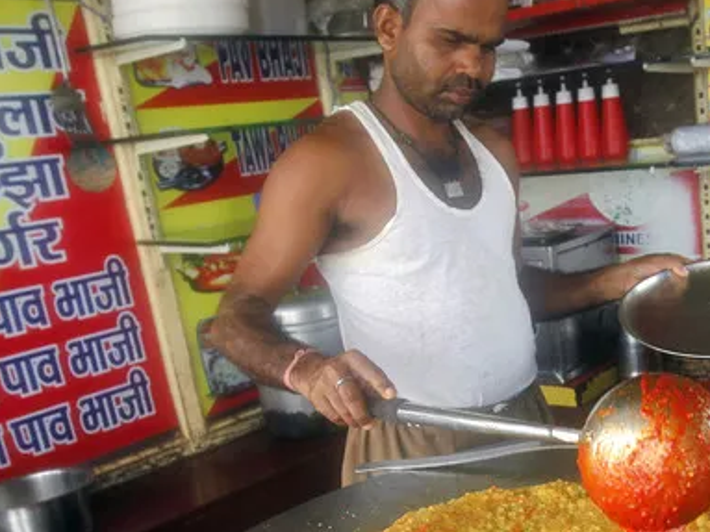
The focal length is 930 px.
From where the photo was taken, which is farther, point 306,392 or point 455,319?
point 455,319

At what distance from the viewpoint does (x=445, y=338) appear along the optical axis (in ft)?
7.70

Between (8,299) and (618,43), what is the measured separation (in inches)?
105

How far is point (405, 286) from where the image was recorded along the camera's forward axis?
2.34 meters

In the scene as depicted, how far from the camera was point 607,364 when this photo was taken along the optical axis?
400 cm

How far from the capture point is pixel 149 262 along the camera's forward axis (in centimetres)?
412

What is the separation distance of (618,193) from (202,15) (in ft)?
6.30

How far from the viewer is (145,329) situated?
13.6ft

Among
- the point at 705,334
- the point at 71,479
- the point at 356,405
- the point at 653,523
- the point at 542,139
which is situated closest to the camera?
the point at 653,523

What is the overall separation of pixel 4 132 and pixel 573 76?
2.30 metres

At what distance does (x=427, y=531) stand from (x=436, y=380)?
2.44 ft

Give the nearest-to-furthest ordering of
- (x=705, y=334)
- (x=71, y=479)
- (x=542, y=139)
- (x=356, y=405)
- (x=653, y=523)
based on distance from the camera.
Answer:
1. (x=653, y=523)
2. (x=356, y=405)
3. (x=705, y=334)
4. (x=71, y=479)
5. (x=542, y=139)

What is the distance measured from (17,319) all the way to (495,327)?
2.11 m

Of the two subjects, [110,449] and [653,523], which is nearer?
[653,523]

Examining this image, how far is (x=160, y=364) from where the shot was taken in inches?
165

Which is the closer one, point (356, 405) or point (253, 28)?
point (356, 405)

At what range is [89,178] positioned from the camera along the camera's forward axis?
4004mm

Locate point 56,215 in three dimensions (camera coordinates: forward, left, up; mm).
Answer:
(3910, 1103, 162)

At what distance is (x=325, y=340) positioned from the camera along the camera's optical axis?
392 cm

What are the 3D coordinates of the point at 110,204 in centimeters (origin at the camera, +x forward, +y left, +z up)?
(407, 94, 22)

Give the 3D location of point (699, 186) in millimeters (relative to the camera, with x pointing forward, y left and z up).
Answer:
(3978, -1517, 358)

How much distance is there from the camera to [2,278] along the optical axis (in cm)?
375

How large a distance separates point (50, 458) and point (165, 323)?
2.35 ft
